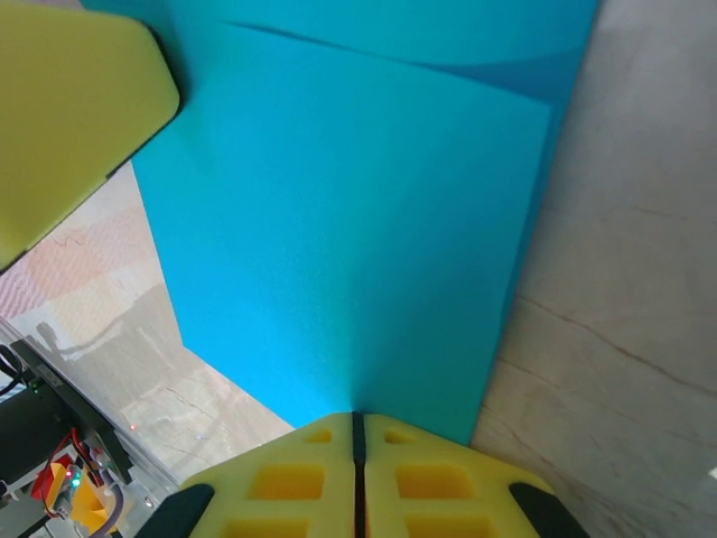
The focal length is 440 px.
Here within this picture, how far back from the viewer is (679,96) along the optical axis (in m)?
0.038

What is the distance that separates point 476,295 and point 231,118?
0.165 ft

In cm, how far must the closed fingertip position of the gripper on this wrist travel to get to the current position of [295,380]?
2.2

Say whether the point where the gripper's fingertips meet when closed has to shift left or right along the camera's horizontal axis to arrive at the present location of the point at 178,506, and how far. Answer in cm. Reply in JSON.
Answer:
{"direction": "left", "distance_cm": 2.5}

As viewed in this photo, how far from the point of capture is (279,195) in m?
0.077

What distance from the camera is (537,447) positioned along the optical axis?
0.219 ft

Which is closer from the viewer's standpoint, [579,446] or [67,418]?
[579,446]

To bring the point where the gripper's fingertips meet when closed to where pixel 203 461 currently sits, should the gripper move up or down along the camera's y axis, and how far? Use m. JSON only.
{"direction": "down", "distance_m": 0.052}

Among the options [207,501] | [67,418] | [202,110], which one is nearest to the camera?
[207,501]

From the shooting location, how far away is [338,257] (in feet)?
0.245

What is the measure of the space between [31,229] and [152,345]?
11.5 cm

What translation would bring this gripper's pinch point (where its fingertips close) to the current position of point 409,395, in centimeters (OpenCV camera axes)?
(0.9, -1.3, -1.3)

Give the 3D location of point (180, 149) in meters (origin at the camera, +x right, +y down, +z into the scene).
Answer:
(-0.035, -0.025, 0.090)

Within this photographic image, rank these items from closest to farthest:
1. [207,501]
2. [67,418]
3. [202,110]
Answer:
[207,501]
[202,110]
[67,418]

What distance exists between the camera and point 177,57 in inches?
3.00

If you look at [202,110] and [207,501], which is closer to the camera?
[207,501]

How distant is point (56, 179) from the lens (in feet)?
0.203

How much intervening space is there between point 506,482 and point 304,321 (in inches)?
1.86

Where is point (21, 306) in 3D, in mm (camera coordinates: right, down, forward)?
(-250, 27, 329)

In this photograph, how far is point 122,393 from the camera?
0.243 m

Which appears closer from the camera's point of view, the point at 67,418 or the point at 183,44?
the point at 183,44

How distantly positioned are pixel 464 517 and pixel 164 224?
0.093m

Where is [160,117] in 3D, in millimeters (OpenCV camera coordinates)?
(-32, -26, 74)

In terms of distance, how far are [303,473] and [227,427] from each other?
0.312 feet

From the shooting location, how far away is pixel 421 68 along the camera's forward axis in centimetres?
5.0

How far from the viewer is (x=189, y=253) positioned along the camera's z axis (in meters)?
0.109
